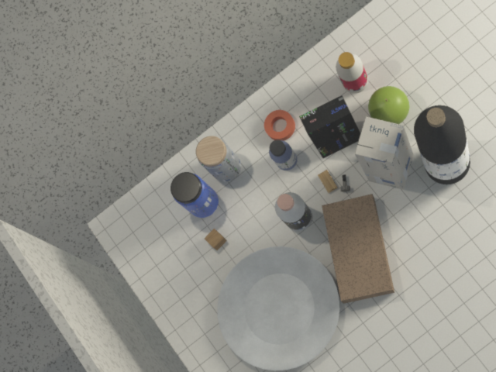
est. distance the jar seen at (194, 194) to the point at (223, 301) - 22 centimetres
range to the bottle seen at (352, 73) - 225 centimetres
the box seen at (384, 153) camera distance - 210 centimetres
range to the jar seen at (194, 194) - 223 centimetres
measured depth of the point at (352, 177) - 231 centimetres
